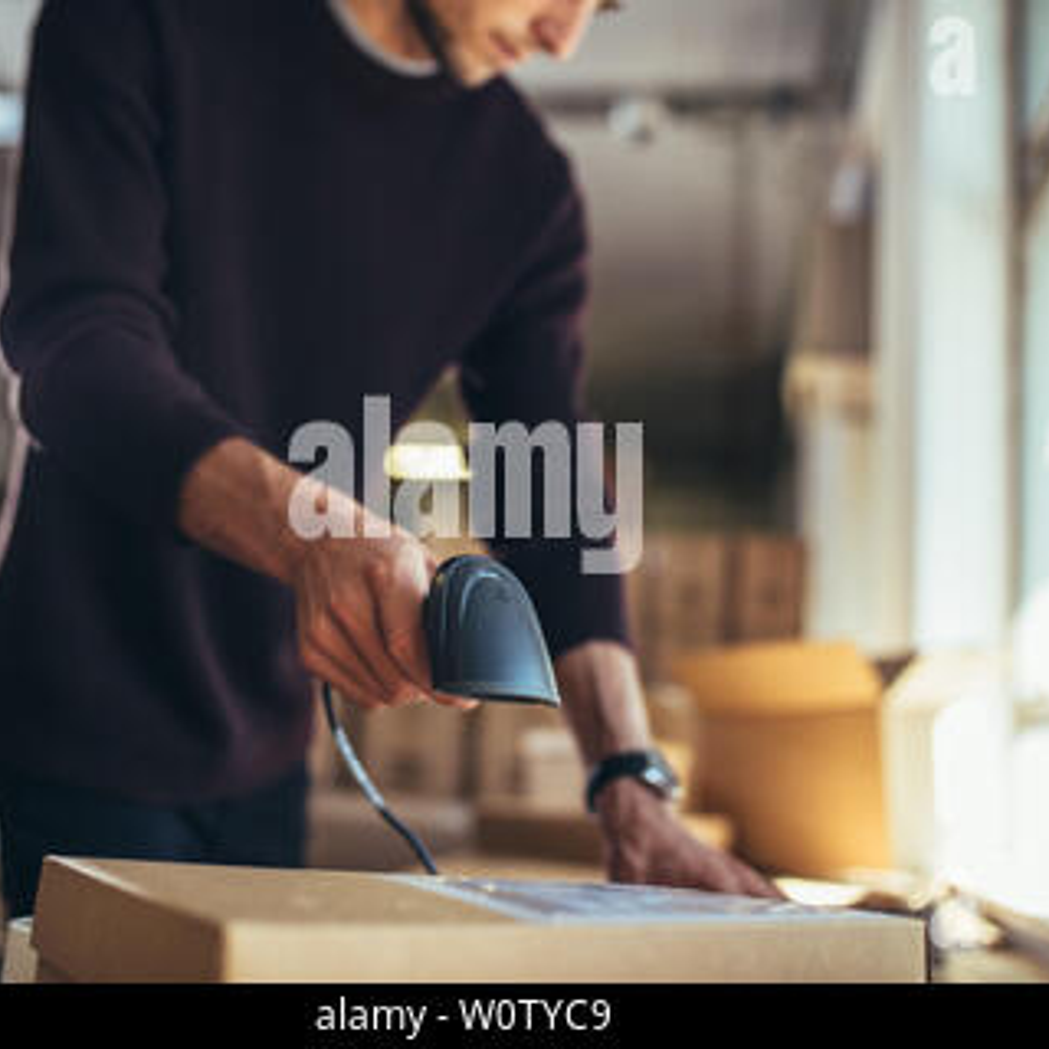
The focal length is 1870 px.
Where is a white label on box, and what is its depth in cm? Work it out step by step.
Location: (617, 903)
Endpoints: (398, 876), (880, 919)
Size in the image = √((880 − 398)² + (919 − 876)²) = 484 px
True size ≈ 18.6 cm
Depth = focal length × true size ÷ size in the image = 1870 × 18.6 ÷ 484 = 71.9 cm
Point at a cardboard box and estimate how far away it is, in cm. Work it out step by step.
Location: (434, 929)
Endpoints: (40, 916), (919, 942)
Size in the image = √((919 − 40)² + (942 − 916)²) = 879 px
True size ≈ 31.7 cm
Depth = focal length × true size ÷ size in the image = 1870 × 31.7 ÷ 879 = 67.4 cm
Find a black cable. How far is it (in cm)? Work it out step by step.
Location: (368, 785)
Endpoints: (322, 683), (431, 873)
Size in the image = √((431 − 322)² + (873 − 683)²) = 219 px
True size ≈ 11.0 cm
Depth = focal length × true size ÷ size in the image = 1870 × 11.0 ÷ 219 = 93.9 cm
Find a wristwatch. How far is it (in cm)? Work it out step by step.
Location: (637, 771)
Endpoints: (588, 781), (673, 771)
Size in the image = √((673 − 588)² + (781 − 771)²) = 86 px
True size ≈ 4.9 cm
Depth = focal length × true size ÷ size in the image = 1870 × 4.9 ÷ 86 = 106.5 cm
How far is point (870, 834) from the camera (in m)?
1.532
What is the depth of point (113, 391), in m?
0.928
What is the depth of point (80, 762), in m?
1.096
